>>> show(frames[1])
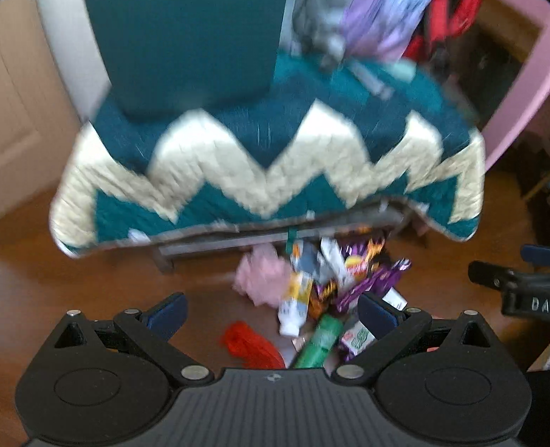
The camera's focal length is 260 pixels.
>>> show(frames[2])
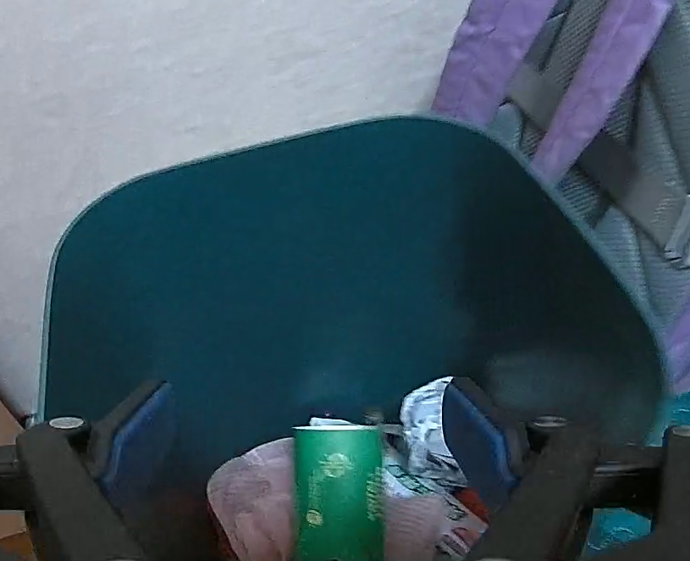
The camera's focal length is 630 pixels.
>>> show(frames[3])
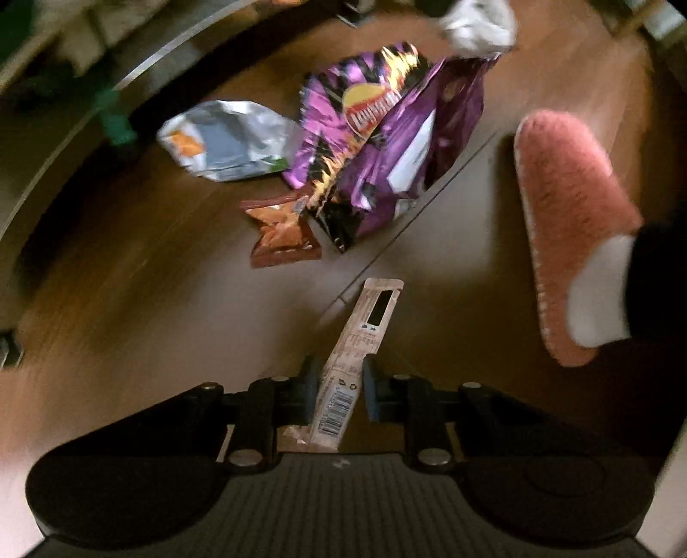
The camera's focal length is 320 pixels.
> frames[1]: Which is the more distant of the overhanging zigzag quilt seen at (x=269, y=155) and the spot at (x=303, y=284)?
spot at (x=303, y=284)
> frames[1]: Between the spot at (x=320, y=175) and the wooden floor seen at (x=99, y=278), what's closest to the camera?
spot at (x=320, y=175)
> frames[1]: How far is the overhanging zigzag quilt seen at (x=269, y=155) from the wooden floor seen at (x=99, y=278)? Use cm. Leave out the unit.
53.0
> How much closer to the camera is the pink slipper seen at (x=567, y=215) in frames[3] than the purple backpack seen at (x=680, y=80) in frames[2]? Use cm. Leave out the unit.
10.5
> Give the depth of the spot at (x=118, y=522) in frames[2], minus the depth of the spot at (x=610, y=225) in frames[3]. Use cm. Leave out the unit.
-13.2
